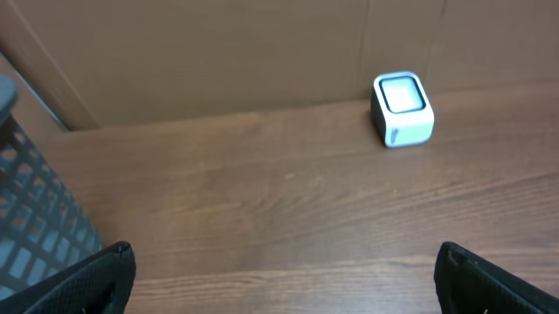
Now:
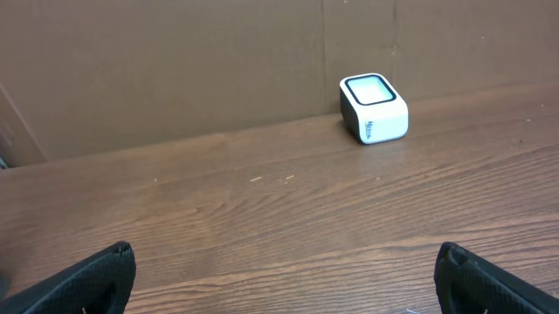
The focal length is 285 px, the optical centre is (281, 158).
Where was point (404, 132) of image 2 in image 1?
[426, 138]
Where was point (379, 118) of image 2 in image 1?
[405, 126]
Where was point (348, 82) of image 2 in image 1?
[381, 83]
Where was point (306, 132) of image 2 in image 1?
[334, 122]
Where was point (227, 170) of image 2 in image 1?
[263, 162]
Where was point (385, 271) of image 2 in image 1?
[388, 283]
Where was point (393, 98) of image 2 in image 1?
[422, 106]
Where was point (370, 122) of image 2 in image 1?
[397, 130]
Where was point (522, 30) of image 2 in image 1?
out of view
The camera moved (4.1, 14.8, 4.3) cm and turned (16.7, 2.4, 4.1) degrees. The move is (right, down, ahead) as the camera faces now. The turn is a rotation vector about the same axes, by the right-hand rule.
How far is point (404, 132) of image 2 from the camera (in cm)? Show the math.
Same point in image 1: (426, 138)
Lens distortion: small
Corrected for the turn = (426, 138) rotated by (-16.7, -2.4, -4.1) degrees = (415, 212)
Shift in y = 212 - 132 = 80 px
Pixels from centre = 212 - 158 = 54 px
Depth = (focal length · move down - pixels from centre · move ahead) / shift = (285 · 14.8 - 54 · 4.3) / 80 = (4218 - 232.2) / 80 = 3985.8 / 80 = 49.8 cm
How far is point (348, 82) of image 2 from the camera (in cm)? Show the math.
Same point in image 1: (381, 83)
Lens distortion: small
Corrected for the turn = (381, 83) rotated by (-16.7, -2.4, -4.1) degrees = (362, 162)
Shift in y = 162 - 82 = 80 px
Pixels from centre = 162 - 158 = 4 px
Depth = (focal length · move down - pixels from centre · move ahead) / shift = (285 · 14.8 - 4 · 4.3) / 80 = (4218 - 17.2) / 80 = 4200.8 / 80 = 52.5 cm
